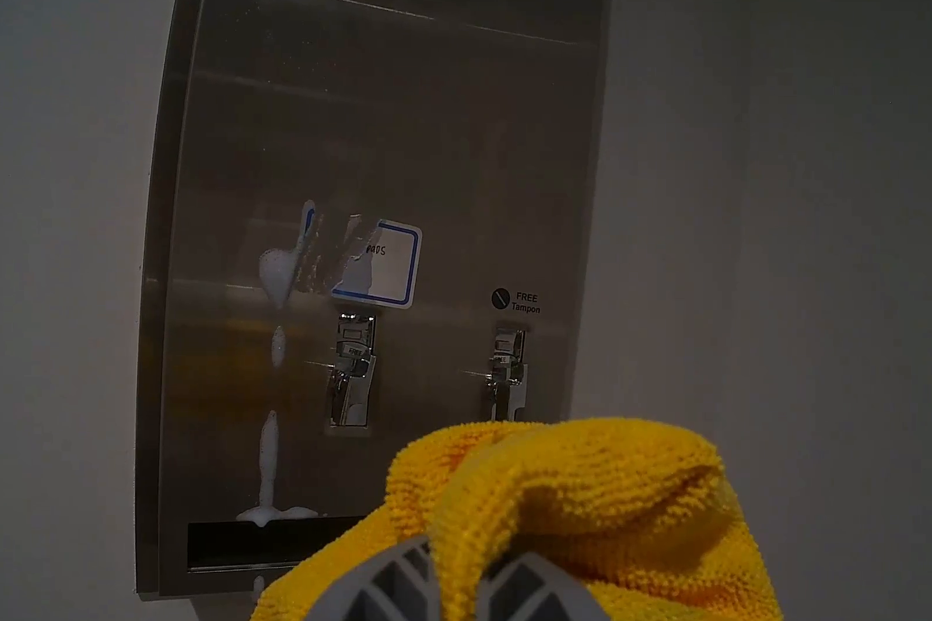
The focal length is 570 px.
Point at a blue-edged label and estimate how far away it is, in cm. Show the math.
Position in the image: (384, 264)
Edge pixels: (370, 303), (383, 220)
Size in pixels = √((383 - 370)² + (303 - 220)²) = 84 px
True size ≈ 5.9 cm
Depth = focal length × true size / size in pixels = 570 × 5.9 / 84 = 40.0 cm
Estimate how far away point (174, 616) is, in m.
0.418
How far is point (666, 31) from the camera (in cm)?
55.1
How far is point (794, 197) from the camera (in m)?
0.576
